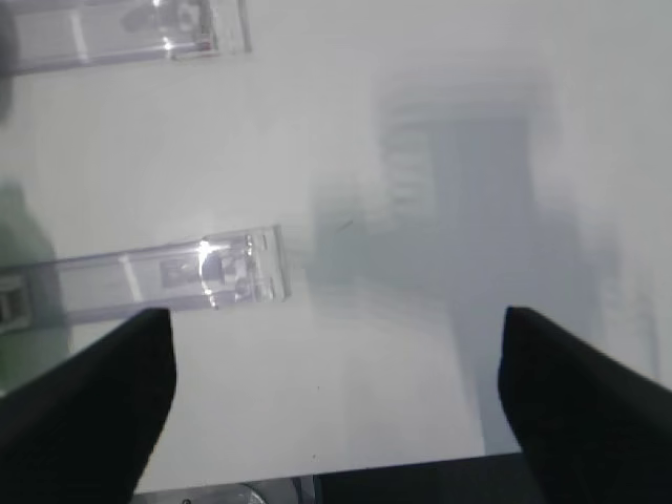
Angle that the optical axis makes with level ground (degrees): 82
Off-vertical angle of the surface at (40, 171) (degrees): 90
